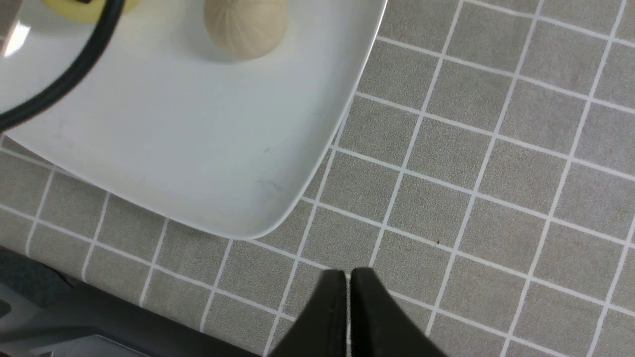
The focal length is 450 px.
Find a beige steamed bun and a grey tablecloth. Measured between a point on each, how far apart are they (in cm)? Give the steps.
Beige steamed bun: pixel (245, 22), depth ≈ 27.5 cm
Grey tablecloth: pixel (495, 174), depth ≈ 30.1 cm
Difference across the image ≈ 18.6 cm
Depth difference = 30.1 - 27.5 = 2.6 cm
Distance = sqrt(difference across the image^2 + depth difference^2) = sqrt(18.6^2 + 2.6^2) = 18.8 cm
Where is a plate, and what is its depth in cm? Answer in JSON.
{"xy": [198, 148], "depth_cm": 31.7}
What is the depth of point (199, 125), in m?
0.317
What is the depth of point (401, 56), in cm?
31.1
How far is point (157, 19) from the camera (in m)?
0.323
